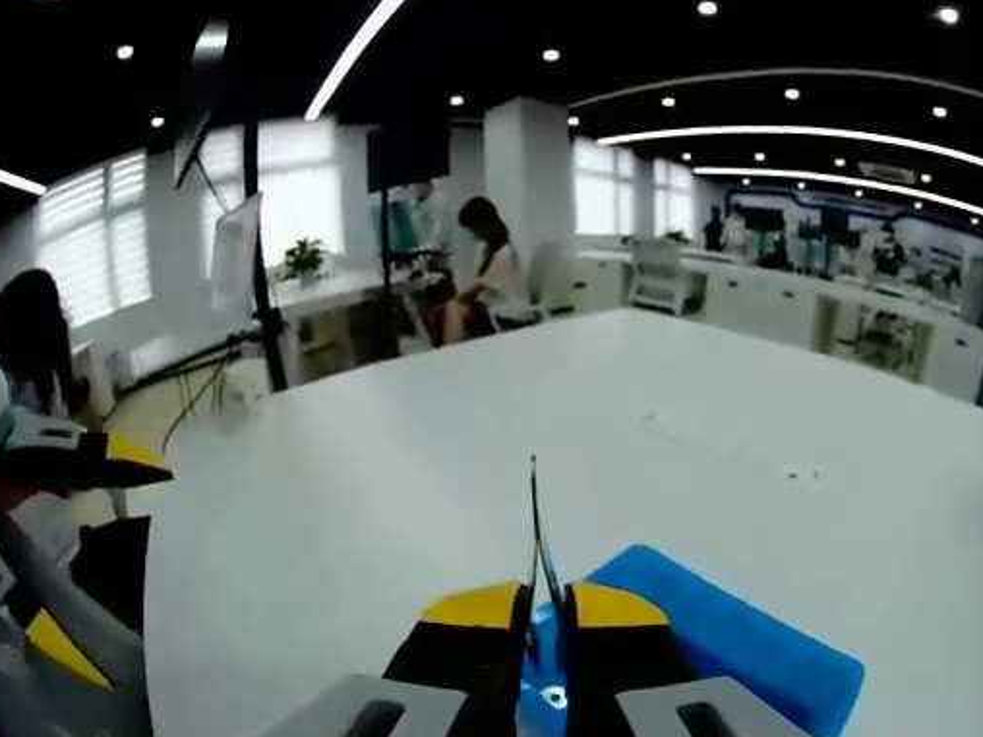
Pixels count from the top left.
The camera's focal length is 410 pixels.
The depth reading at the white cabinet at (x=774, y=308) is 221.9cm.
